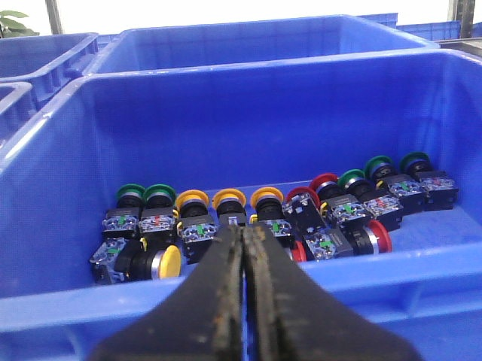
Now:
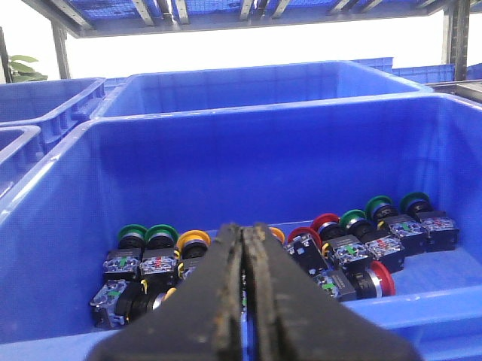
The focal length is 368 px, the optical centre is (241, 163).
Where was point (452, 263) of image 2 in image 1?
[449, 222]
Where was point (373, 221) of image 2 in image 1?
[372, 181]
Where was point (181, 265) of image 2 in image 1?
[179, 223]
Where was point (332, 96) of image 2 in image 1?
[335, 52]
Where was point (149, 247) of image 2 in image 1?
[148, 206]
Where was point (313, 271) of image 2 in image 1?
[311, 230]
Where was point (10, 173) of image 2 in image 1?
[3, 130]
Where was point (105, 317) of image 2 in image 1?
[105, 274]
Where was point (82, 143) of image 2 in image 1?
[75, 100]
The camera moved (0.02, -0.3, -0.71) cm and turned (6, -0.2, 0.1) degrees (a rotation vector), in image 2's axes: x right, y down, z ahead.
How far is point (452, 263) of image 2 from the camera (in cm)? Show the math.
Same point in image 1: (449, 222)
Lens distortion: small
With the camera's turn undone = (449, 222) rotated by (-6, 0.2, -0.1) degrees = (456, 262)
Shift in x = 456 - 452 = 4 px, too small to triangulate
Estimated depth ≈ 39.8 cm
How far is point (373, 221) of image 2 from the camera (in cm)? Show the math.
Same point in image 1: (372, 181)
Lens distortion: small
With the camera's turn undone = (372, 181) rotated by (-6, 0.2, -0.1) degrees = (375, 220)
Shift in x = 375 - 373 = 2 px, too small to triangulate
Estimated depth ≈ 45.7 cm
